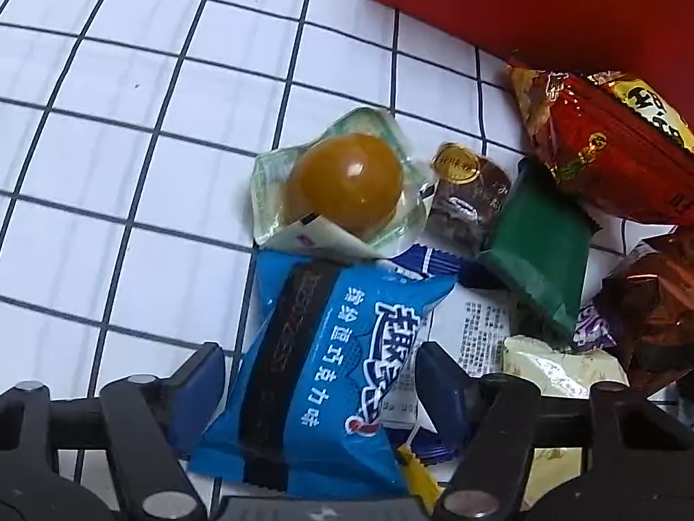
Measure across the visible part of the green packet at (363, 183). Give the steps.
Actual size ≈ 6.7 cm
Edge pixels: (252, 170), (432, 192)
Apparent size = √((432 - 252)² + (192 - 170)²) = 181 px
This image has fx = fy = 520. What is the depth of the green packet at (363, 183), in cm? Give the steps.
Distance from the camera = focal length · actual size / apparent size = 520 · 6.7 / 181 = 19.2 cm
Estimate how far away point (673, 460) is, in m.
0.059
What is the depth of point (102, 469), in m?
0.147
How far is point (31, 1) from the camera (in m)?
0.197
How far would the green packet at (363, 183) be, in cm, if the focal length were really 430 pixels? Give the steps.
Distance from the camera = focal length · actual size / apparent size = 430 · 6.7 / 181 = 15.9 cm
